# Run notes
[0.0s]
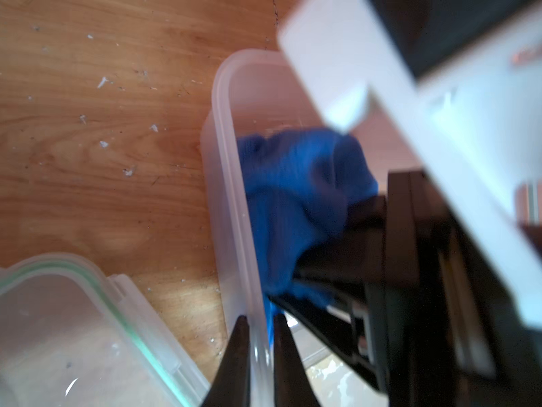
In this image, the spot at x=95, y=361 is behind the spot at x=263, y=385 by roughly 2.4 centimetres.
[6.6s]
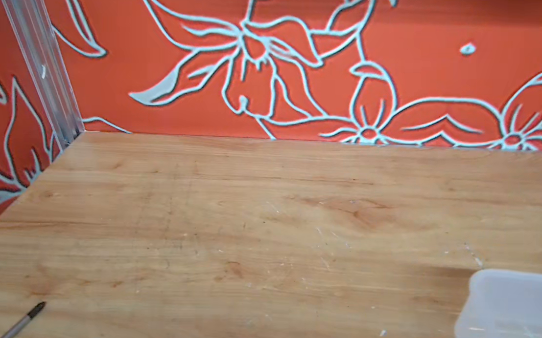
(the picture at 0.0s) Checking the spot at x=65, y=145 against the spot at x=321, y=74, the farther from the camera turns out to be the spot at x=65, y=145.
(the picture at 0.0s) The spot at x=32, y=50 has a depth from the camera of 10.3 centimetres.
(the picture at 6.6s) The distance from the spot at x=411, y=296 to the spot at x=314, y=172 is 19.7 centimetres.
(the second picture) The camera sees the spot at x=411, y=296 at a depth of 31.1 centimetres.
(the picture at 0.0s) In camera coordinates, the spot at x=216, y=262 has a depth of 14.2 centimetres.
